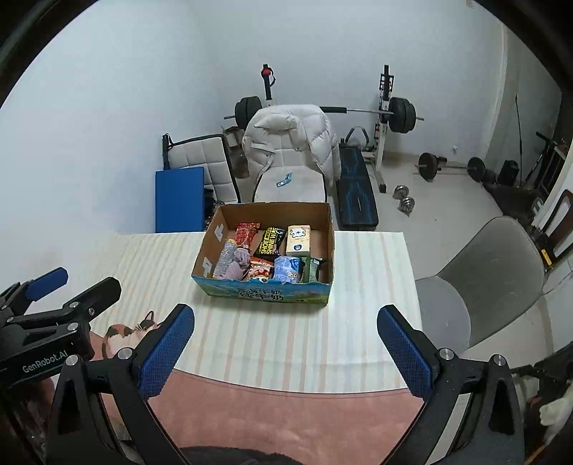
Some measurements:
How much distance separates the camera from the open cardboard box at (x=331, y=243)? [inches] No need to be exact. 21 in
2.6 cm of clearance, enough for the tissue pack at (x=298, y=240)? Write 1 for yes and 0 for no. 0
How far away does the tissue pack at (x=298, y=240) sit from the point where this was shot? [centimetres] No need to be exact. 59 cm
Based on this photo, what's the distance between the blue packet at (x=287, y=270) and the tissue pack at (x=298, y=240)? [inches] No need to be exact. 4 in
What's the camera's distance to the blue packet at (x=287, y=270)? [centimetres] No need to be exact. 54 cm
